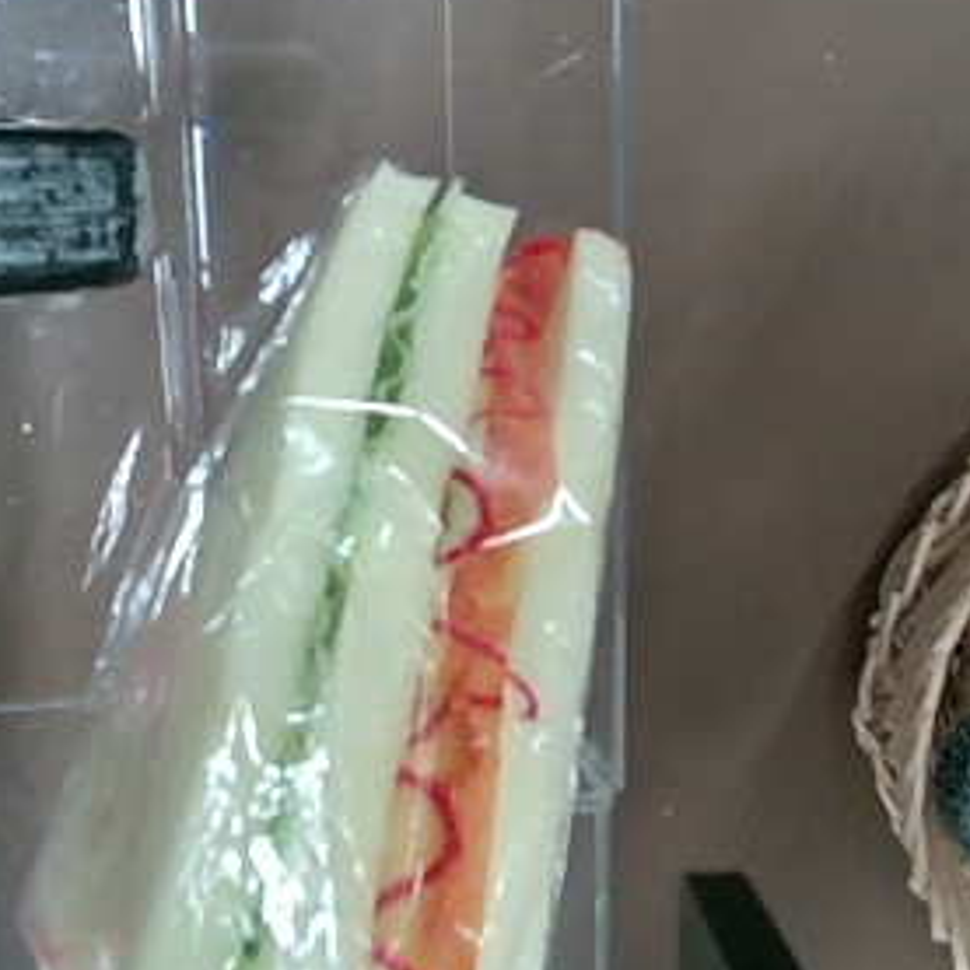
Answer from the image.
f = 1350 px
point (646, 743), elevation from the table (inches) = 0
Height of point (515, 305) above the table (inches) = 7
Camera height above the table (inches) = 15
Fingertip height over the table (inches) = 10
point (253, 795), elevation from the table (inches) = 9
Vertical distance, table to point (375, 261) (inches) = 7
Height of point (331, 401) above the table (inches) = 7
